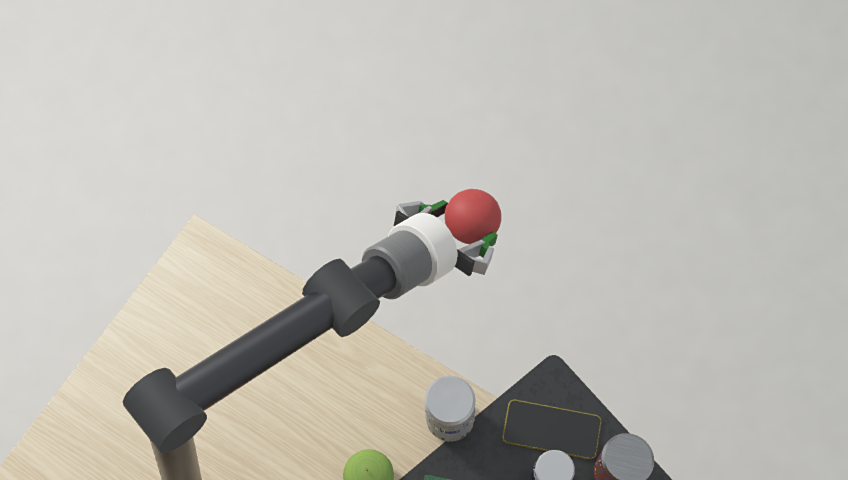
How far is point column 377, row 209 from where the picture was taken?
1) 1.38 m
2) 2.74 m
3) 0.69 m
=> 2
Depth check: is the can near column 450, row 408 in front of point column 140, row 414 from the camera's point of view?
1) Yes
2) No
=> 2
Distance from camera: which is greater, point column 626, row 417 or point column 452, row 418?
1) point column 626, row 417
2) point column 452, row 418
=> 1
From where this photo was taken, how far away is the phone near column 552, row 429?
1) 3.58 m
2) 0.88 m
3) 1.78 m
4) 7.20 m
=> 3
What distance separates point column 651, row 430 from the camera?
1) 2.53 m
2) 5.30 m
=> 1
